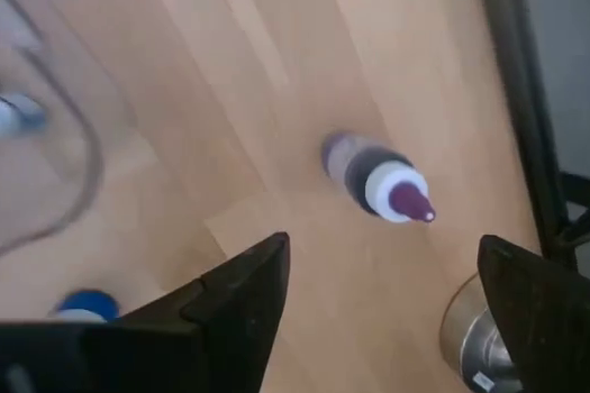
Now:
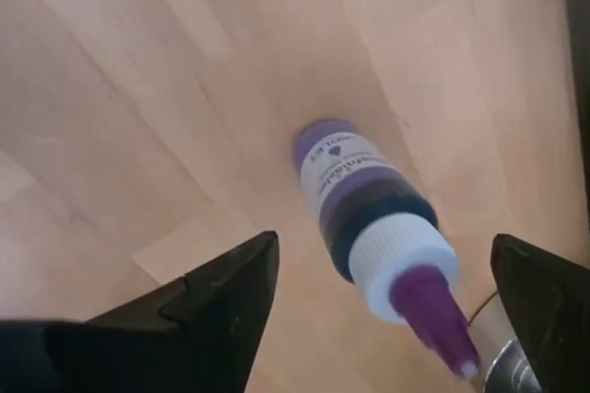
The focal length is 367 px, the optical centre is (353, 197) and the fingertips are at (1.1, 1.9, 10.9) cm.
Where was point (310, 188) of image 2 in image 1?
[336, 172]
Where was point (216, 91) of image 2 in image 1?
[277, 110]
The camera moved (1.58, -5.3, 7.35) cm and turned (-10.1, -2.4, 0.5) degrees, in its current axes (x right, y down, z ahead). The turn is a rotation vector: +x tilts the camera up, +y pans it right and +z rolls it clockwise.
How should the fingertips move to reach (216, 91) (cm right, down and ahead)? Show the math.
In image 1: (277, 110)
Lens distortion: small
Corrected for the turn = (277, 110) rotated by (10.1, 2.4, -0.5) degrees = (288, 40)
Parallax in x = 288 − 216 = 72 px
Pixels from centre = 288 − 353 = -65 px
Depth = (focal length × move right − pixels from centre × move ahead) ÷ parallax = (367 × 1.58 − (-65) × 7.35) ÷ 72 = (579.86 − (-477.75)) ÷ 72 = 1057.61 ÷ 72 = 14.7 cm
Right of the camera = (x − centre x) × depth ÷ focal length = (216 − 353) × 14.7 ÷ 367 = -5.5 cm
Down from the camera = (y − centre y) × depth ÷ focal length = (91 − 197) × 14.7 ÷ 367 = -4.2 cm
Offset = (right, down, depth) − fingertips = (-5.5, -4.2, 14.7) − (1.1, 1.9, 10.9) = (-6.6, -6.1, 3.8) cm
Between the fingers? no
